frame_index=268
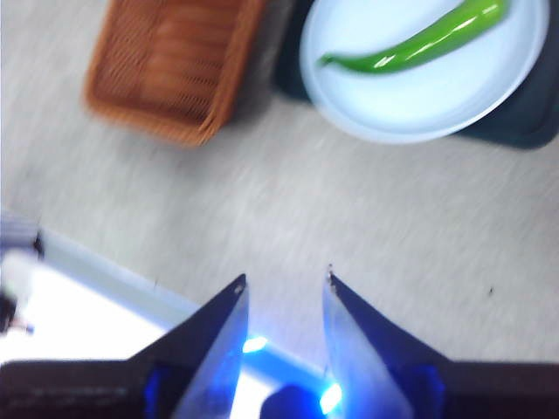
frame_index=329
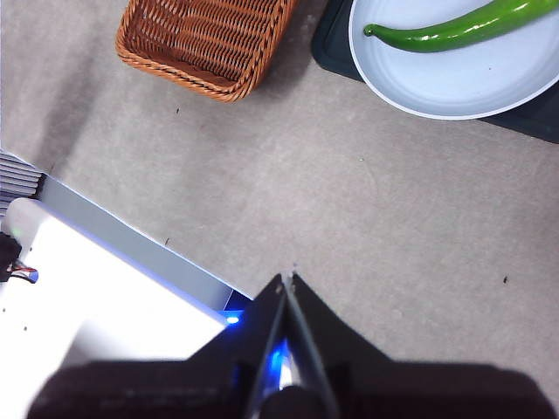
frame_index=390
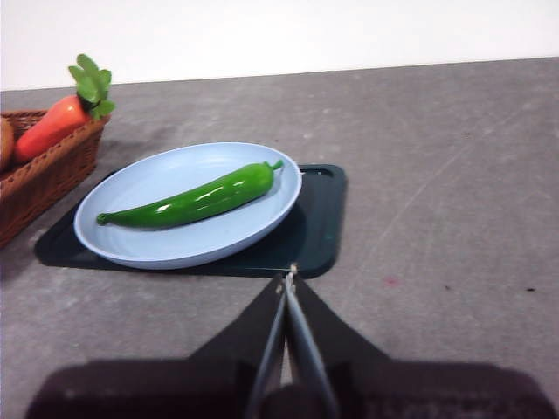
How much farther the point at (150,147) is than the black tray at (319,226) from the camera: 7.3 inches.
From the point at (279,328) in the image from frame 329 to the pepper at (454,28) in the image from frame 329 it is 13.2 inches.
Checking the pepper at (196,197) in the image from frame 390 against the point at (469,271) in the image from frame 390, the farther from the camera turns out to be the pepper at (196,197) in the image from frame 390.
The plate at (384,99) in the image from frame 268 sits 14.8 inches from the camera.
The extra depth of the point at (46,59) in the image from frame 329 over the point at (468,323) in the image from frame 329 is 9.5 inches.
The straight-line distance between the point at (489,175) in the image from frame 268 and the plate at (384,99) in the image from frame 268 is 4.5 inches.
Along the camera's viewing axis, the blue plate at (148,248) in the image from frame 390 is 13.1 inches out.
